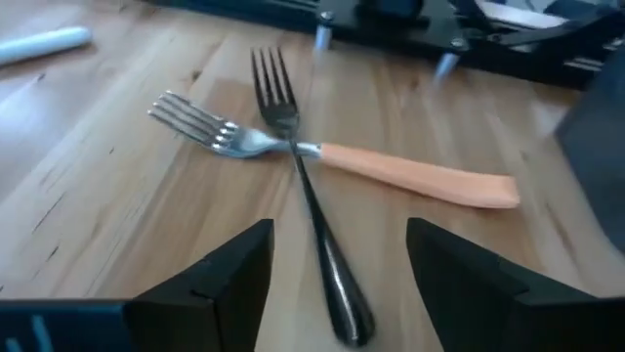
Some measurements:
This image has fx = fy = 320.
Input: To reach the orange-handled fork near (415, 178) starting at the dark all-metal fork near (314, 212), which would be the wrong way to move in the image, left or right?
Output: left
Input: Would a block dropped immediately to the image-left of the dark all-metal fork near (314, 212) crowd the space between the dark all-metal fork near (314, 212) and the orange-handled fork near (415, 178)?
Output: no
